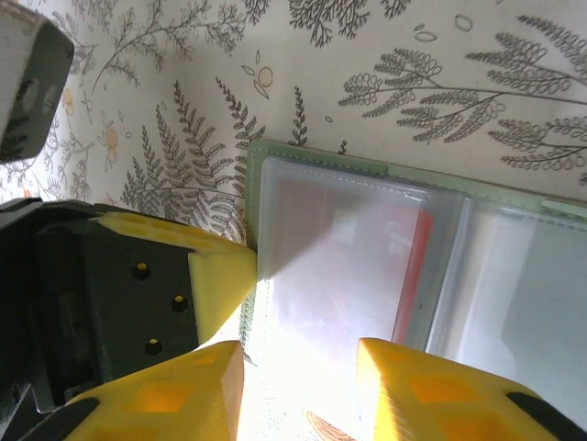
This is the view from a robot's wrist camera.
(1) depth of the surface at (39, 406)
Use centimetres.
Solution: 11.6
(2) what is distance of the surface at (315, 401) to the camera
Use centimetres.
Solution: 15.0
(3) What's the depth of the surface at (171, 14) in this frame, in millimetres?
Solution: 165
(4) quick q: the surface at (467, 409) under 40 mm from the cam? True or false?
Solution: false
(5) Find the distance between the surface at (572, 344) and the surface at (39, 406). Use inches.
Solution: 6.3
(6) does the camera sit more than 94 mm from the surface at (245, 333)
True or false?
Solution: true
